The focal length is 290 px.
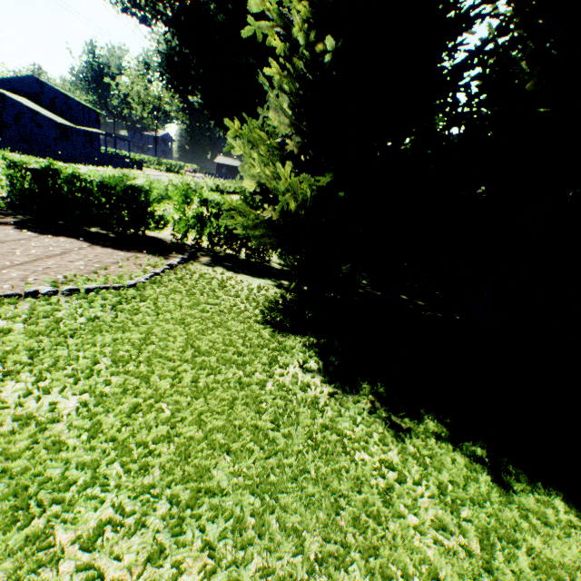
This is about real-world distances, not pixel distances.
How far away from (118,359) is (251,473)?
2297 millimetres

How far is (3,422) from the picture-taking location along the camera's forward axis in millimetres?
2699

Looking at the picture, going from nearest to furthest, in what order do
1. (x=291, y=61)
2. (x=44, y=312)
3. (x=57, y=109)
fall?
1. (x=44, y=312)
2. (x=291, y=61)
3. (x=57, y=109)

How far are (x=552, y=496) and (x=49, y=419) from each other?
5.02 metres

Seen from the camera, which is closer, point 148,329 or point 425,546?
point 425,546

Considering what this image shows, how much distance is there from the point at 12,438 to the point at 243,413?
2.02 metres

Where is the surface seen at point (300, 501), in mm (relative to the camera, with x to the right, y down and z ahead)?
(81, 1784, 2455)

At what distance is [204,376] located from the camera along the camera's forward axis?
3.73m

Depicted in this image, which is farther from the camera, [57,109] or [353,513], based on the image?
[57,109]

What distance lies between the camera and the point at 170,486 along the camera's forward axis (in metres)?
2.41

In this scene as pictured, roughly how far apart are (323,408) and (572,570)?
7.81 ft

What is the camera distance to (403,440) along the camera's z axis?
131 inches

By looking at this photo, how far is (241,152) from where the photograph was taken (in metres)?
4.77

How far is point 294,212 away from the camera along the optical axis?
524cm

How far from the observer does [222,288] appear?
674 centimetres

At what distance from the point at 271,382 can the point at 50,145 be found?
49612 mm

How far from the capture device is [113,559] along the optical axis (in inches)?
76.4

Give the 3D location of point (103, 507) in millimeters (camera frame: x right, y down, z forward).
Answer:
(-1424, 1652, 2207)

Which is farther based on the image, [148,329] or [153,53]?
[153,53]

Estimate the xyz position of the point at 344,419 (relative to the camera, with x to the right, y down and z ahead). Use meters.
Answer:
(0.64, 1.54, 3.47)

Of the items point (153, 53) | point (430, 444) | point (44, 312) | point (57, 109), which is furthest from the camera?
point (57, 109)

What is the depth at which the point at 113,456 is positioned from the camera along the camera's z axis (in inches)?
100

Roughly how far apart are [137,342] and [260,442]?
92.4 inches
